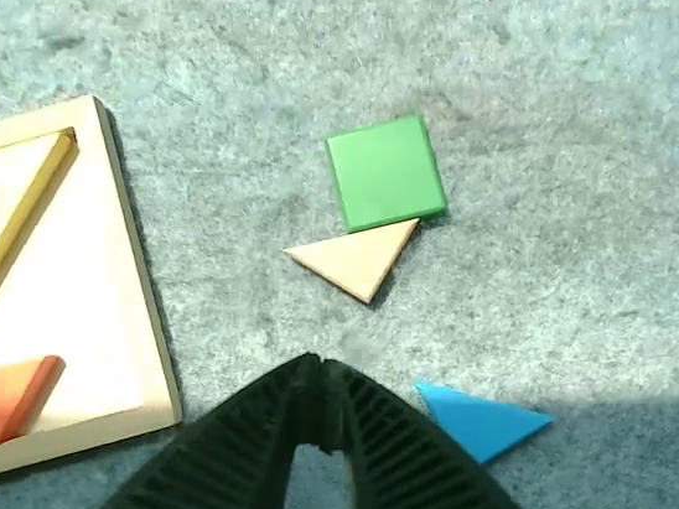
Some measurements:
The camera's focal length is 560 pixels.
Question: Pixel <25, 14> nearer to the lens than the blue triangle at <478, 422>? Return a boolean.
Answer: false

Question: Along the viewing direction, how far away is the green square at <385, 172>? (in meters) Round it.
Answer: About 0.19 meters.

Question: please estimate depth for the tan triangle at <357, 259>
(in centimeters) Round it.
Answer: 19 centimeters, roughly.

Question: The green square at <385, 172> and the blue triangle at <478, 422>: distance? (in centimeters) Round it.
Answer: The distance is about 9 centimeters.

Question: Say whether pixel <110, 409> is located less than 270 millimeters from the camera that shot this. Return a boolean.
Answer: true

